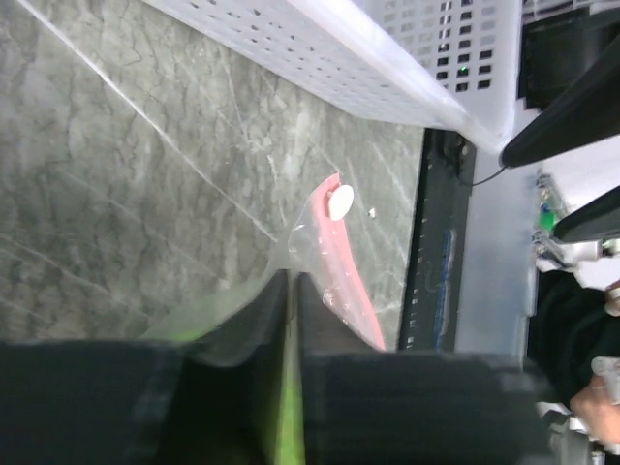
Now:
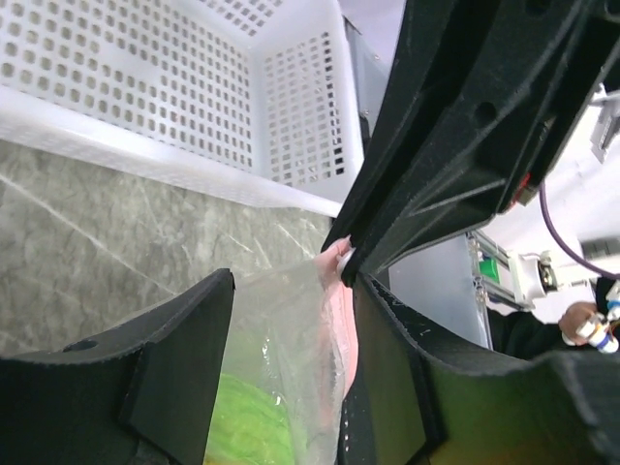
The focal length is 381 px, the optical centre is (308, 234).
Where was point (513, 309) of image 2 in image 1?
[555, 267]
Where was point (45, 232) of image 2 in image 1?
[97, 111]
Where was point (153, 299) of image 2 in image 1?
[230, 225]
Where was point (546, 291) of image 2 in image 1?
[600, 256]
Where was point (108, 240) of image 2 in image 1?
[181, 137]
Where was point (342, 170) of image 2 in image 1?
[488, 83]
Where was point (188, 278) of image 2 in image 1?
[271, 201]
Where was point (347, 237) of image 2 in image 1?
moved
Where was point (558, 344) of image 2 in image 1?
[597, 311]
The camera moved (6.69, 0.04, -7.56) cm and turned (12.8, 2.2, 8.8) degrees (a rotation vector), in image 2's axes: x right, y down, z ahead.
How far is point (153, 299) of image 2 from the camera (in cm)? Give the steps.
Same point in image 1: (230, 225)
Lens distortion: small
With the camera's turn undone = (230, 225) rotated by (-12.8, -2.2, -8.8) degrees = (219, 325)
Disparity in x = 219 − 153 = 66 px
Pixels from centre = 219 − 308 = -89 px
Depth = (focal length × move right − pixels from centre × move ahead) / disparity = (381 × 6.69 − (-89) × (-7.56)) / 66 = (2548.89 − 672.84) / 66 = 1876.05 / 66 = 28.4 cm
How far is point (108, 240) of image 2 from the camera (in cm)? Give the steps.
Same point in image 1: (181, 137)
Lens distortion: small
With the camera's turn undone = (181, 137) rotated by (-12.8, -2.2, -8.8) degrees = (161, 244)
Disparity in x = 161 − 108 = 53 px
Pixels from centre = 161 − 308 = -147 px
Depth = (focal length × move right − pixels from centre × move ahead) / disparity = (381 × 6.69 − (-147) × (-7.56)) / 53 = (2548.89 − 1111.32) / 53 = 1437.57 / 53 = 27.1 cm
